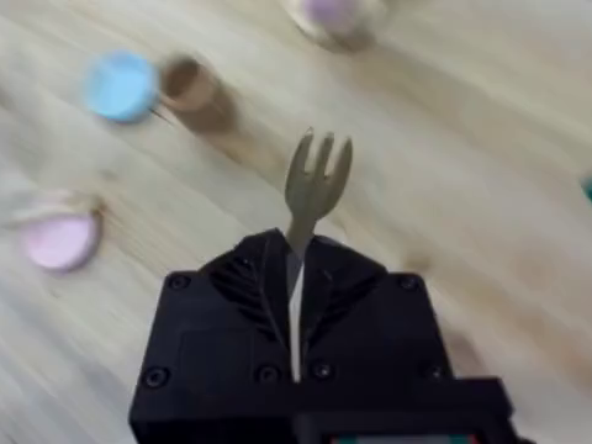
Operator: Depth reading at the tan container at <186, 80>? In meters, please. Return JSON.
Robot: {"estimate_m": 0.430}
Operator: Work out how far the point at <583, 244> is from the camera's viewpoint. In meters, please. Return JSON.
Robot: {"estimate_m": 0.385}
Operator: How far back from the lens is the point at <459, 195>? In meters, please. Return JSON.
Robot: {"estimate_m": 0.411}
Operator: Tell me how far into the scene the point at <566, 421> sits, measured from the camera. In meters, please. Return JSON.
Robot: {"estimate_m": 0.355}
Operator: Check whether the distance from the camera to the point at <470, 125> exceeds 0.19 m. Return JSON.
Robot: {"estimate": true}
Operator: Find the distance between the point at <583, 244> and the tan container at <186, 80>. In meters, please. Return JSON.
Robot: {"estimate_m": 0.384}
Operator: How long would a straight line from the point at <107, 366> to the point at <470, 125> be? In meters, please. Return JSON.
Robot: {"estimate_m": 0.410}
